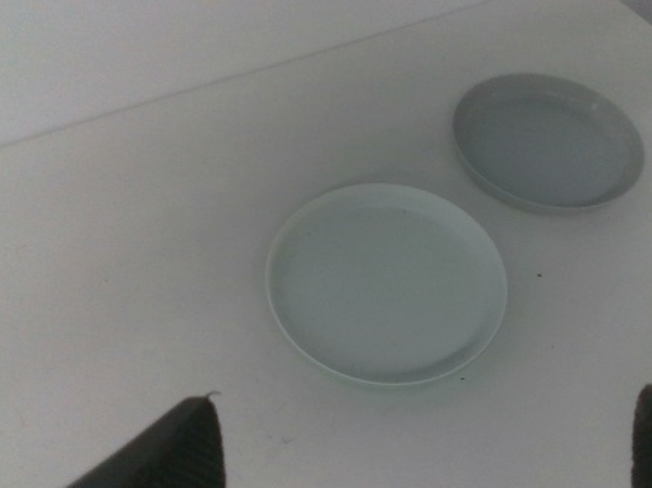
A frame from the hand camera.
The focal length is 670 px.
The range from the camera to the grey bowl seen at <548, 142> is 66 centimeters.
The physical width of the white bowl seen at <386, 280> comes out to 19 centimeters.
